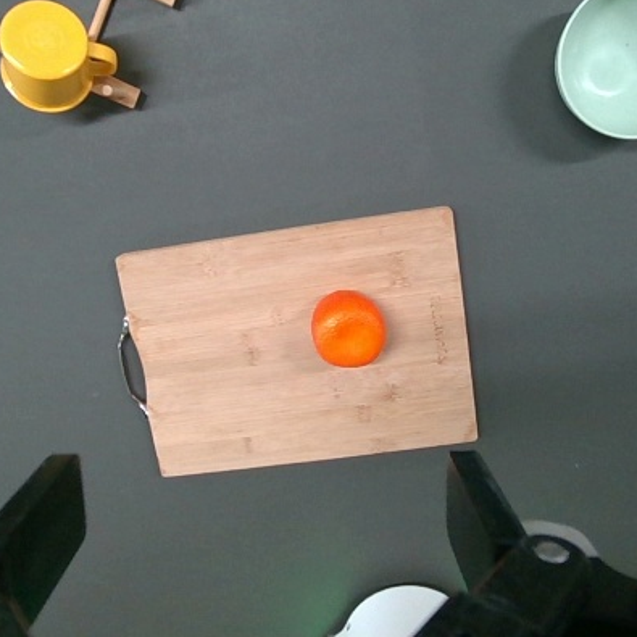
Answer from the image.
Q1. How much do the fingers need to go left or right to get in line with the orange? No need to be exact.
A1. 5 cm to the right

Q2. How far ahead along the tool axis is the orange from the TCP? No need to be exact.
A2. 39 cm

